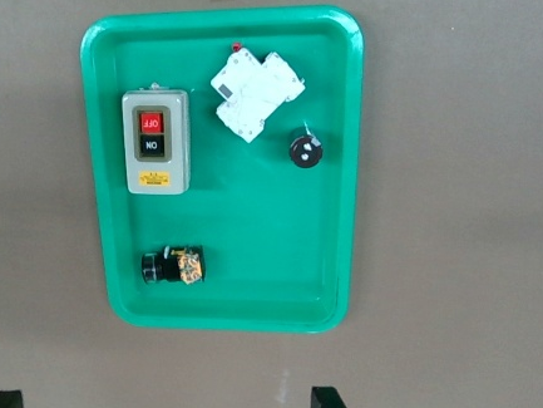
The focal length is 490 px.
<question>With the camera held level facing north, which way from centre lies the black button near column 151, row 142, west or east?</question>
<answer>west</answer>
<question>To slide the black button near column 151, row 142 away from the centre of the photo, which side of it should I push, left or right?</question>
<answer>right</answer>
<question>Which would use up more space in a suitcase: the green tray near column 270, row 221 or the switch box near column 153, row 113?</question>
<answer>the green tray</answer>
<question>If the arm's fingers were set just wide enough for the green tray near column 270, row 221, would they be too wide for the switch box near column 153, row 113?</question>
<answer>yes</answer>
